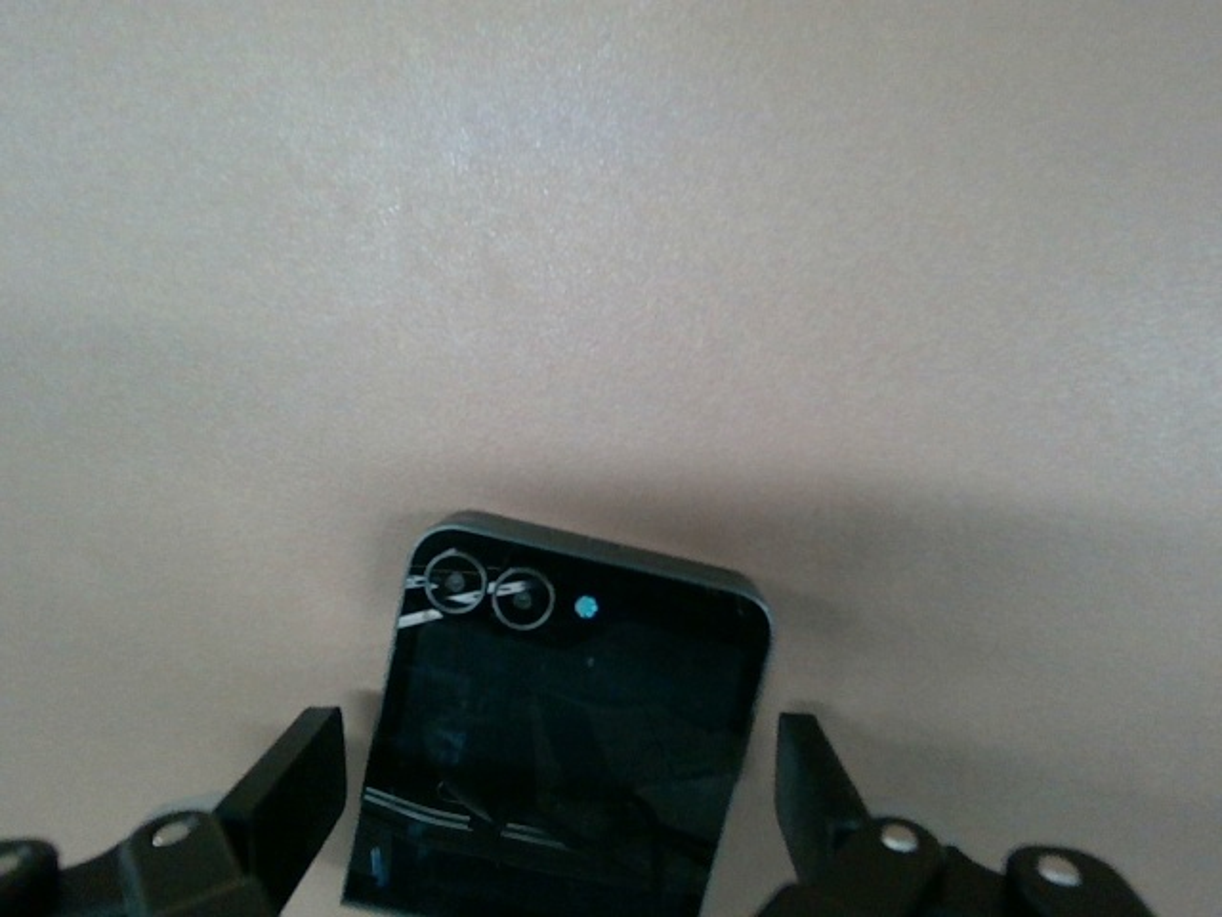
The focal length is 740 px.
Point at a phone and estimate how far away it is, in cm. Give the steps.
Position in the image: (562, 734)
Endpoints: (382, 701), (737, 774)
Span in the image = √((737 - 382)² + (774 - 701)²) = 362 px
Real span ≈ 6.9 cm
Depth = focal length × real span / span in the image = 740 × 6.9 / 362 = 14.1 cm
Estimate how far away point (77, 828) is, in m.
0.164
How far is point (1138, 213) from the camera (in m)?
0.141
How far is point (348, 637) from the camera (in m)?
0.157
